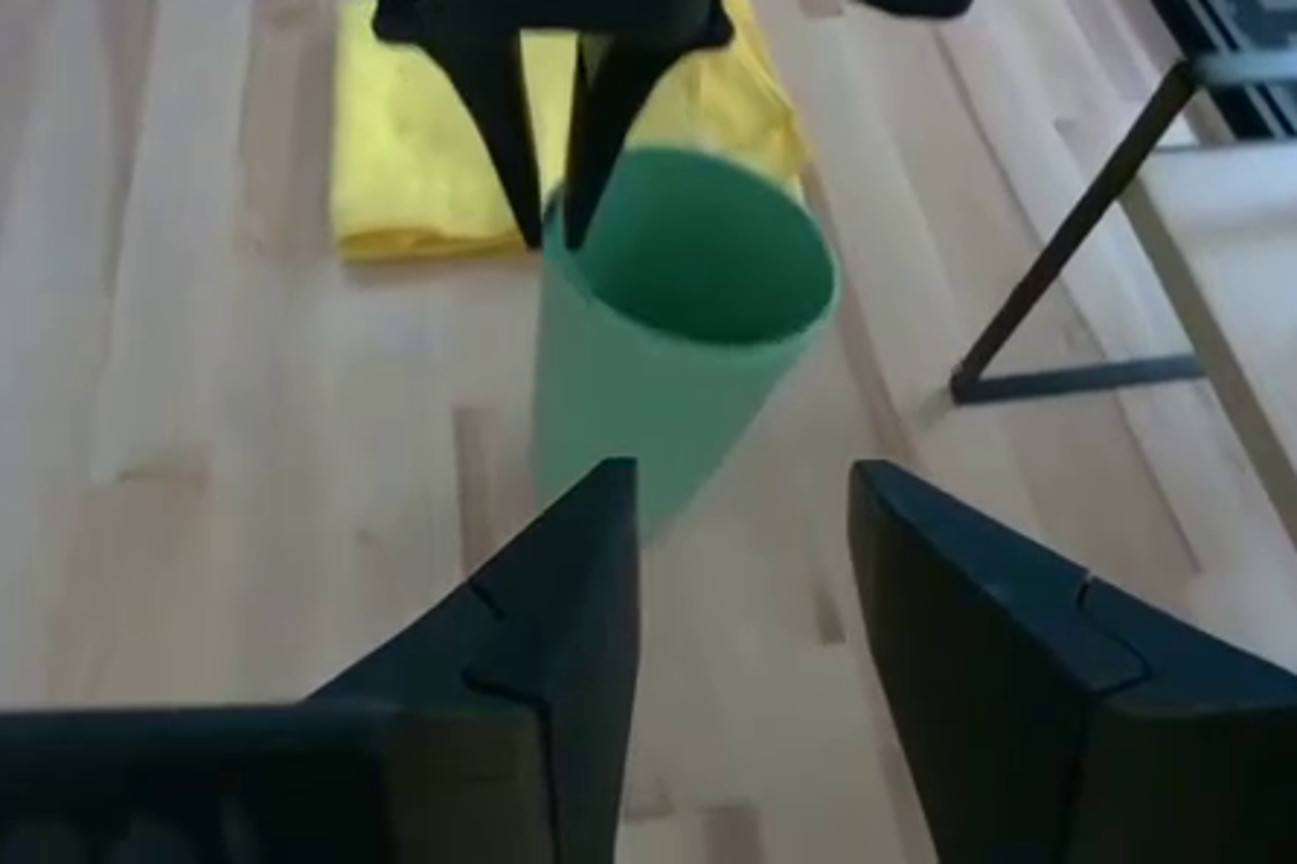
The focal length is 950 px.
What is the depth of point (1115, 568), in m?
0.363
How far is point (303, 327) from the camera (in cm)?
38.7
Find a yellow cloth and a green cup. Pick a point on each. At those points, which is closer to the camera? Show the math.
Yellow cloth: at (414, 199), depth ≈ 40.9 cm
Green cup: at (693, 295), depth ≈ 31.6 cm
Comparison: 31.6 < 40.9
Answer: green cup
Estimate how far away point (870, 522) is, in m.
0.101
